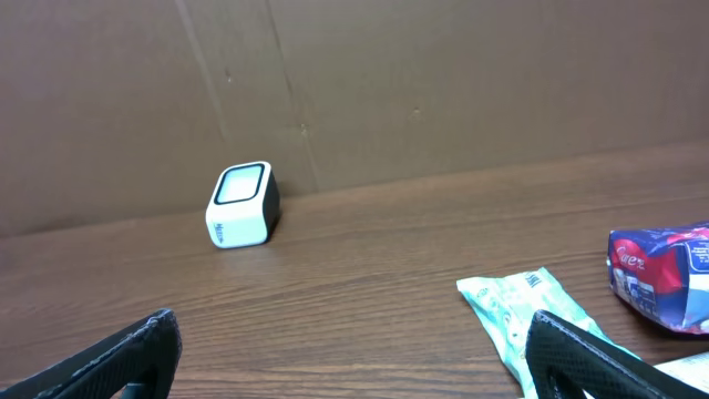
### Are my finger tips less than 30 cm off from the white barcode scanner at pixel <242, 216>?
no

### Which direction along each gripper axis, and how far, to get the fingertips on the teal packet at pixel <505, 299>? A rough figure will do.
It's 13 cm right, 14 cm down and 17 cm forward in the gripper's frame.

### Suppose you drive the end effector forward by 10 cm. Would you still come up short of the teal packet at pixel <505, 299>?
yes

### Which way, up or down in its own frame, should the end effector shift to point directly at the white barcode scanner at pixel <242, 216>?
It's down.

